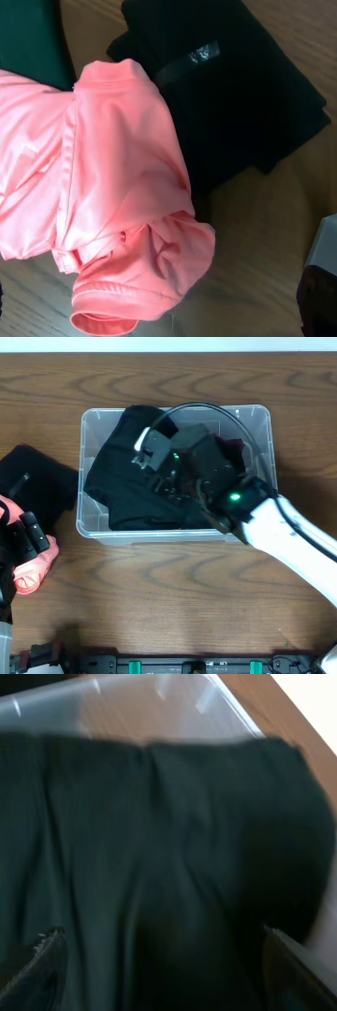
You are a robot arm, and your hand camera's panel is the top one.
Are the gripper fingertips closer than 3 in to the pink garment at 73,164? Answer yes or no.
no
